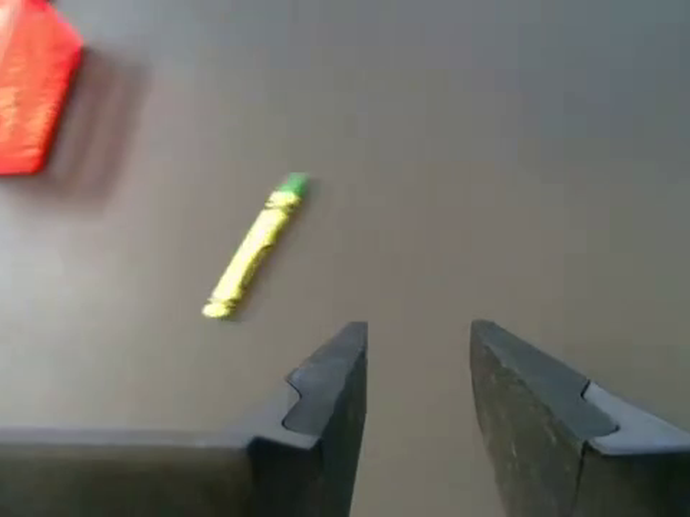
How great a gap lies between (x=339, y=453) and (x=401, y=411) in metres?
0.141

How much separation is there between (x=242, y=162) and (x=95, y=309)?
14.4cm

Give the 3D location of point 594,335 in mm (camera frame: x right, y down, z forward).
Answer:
(99, 30, 180)

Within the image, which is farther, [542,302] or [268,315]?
[268,315]

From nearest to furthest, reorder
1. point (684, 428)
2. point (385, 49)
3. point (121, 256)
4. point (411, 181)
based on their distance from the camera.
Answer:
1. point (684, 428)
2. point (411, 181)
3. point (385, 49)
4. point (121, 256)

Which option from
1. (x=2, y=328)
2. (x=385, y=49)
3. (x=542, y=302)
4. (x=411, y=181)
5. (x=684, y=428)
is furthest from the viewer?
(x=2, y=328)

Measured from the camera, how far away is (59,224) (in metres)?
0.365

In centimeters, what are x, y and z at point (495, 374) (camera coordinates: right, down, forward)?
(2.7, 2.1, 8.2)

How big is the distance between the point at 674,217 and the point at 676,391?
0.067 meters

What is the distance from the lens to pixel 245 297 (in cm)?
26.4

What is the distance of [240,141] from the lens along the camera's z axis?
0.976 feet

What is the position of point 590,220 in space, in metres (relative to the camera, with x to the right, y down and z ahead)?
(0.103, -0.016, 0.191)

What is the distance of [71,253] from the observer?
0.348 m

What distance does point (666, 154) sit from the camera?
185 mm

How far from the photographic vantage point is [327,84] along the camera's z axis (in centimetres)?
27.8

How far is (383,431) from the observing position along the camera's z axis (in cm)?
20.8

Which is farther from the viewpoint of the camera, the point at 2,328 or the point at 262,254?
the point at 2,328

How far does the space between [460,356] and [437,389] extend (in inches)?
0.70

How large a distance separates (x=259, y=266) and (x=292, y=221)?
3.1 centimetres

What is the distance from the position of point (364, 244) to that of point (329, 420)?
17.6 centimetres

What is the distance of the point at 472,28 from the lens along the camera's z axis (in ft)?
0.795

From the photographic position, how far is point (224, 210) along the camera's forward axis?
0.289 meters

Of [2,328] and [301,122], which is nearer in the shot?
[301,122]
